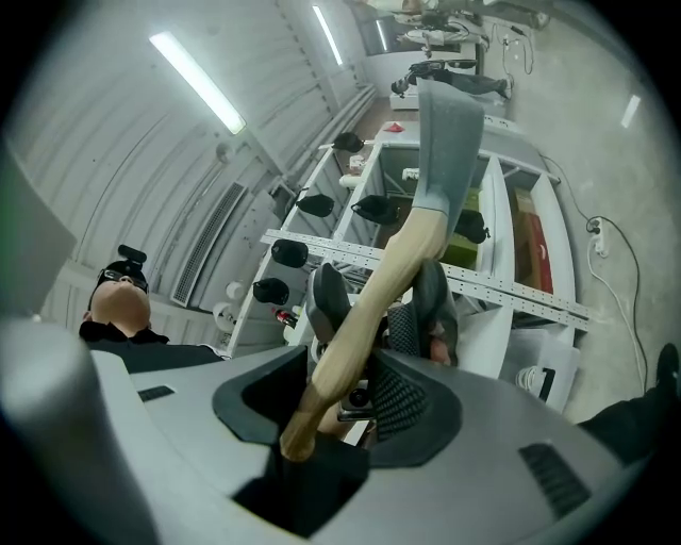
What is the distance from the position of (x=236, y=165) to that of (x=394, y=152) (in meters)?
1.705

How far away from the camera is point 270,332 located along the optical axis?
4.113 ft

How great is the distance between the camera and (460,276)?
2.004ft

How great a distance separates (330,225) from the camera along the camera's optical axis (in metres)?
1.635

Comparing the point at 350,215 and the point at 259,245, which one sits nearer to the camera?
the point at 350,215

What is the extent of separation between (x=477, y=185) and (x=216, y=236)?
2.464 meters

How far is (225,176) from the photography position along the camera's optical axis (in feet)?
4.662

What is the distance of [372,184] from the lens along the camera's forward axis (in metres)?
1.198

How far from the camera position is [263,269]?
38.29 inches

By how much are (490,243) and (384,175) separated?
3.654 feet

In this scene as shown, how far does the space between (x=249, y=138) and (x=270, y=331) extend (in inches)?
84.22

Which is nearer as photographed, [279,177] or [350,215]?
[350,215]

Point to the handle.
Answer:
(394,266)

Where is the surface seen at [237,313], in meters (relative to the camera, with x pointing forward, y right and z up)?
(1.175, -0.845, -0.350)

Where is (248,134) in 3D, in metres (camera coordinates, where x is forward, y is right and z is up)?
(1.386, -1.067, 1.578)

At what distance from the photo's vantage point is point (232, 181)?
1.493 metres

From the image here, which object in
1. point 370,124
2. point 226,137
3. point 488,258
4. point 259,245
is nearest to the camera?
point 488,258

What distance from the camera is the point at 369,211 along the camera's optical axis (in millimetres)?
842
